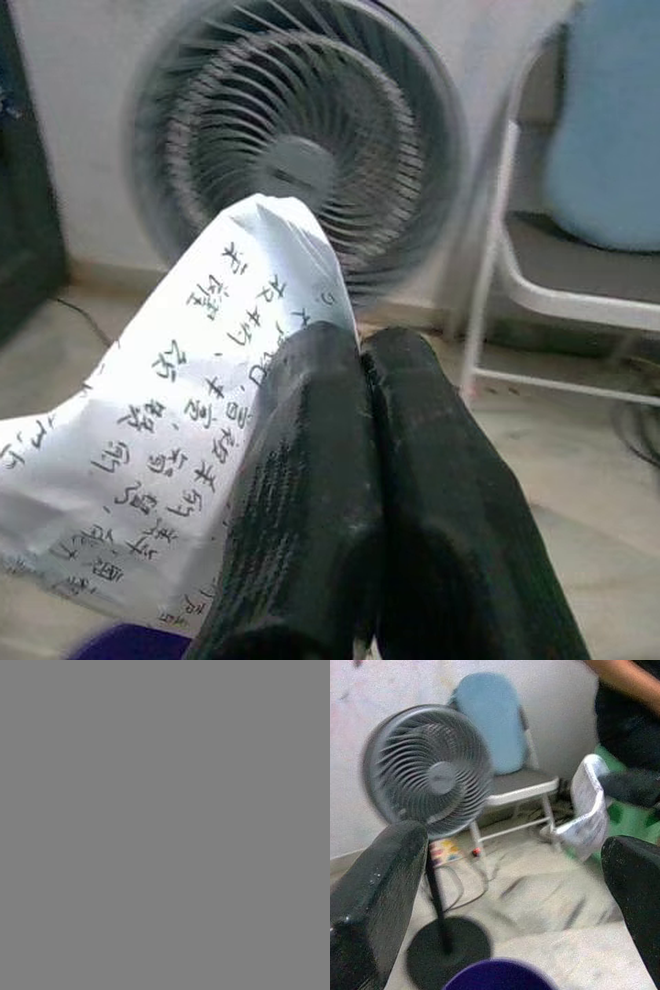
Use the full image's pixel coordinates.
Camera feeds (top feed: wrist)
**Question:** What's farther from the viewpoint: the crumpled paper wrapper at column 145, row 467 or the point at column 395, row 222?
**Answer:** The point at column 395, row 222 is the farther one.

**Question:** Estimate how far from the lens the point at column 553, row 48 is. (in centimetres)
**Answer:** It's about 94.9 centimetres away.

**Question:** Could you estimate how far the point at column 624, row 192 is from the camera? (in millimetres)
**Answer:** Around 916 millimetres.

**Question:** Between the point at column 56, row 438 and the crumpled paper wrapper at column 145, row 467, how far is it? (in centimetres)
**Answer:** About 1.4 centimetres apart.

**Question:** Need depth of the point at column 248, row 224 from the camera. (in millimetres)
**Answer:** Maybe 98 millimetres.

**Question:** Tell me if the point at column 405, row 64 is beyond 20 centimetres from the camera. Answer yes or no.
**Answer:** Yes

